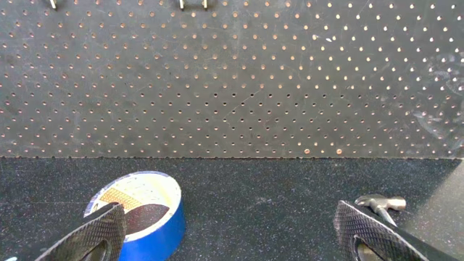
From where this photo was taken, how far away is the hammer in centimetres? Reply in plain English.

Approximately 27.3 centimetres.

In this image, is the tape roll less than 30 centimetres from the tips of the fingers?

yes

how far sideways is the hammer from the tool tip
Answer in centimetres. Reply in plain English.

For the hammer: 16.5 centimetres right.

